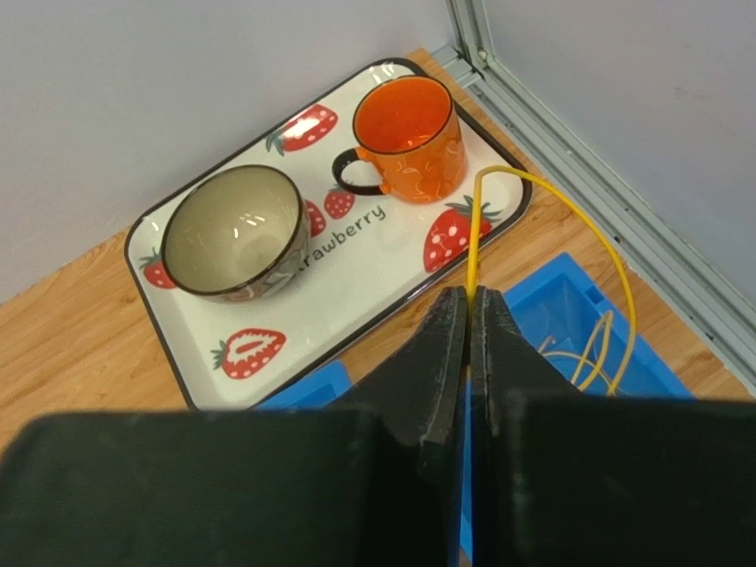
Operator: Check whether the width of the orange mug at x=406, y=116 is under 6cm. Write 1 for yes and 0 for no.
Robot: 0
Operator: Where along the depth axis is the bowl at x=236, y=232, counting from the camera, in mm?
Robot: That's 556mm.
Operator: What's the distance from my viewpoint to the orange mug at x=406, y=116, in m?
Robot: The orange mug at x=406, y=116 sits about 0.547m away.
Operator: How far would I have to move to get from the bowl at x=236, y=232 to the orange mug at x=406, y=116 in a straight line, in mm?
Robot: ~191mm
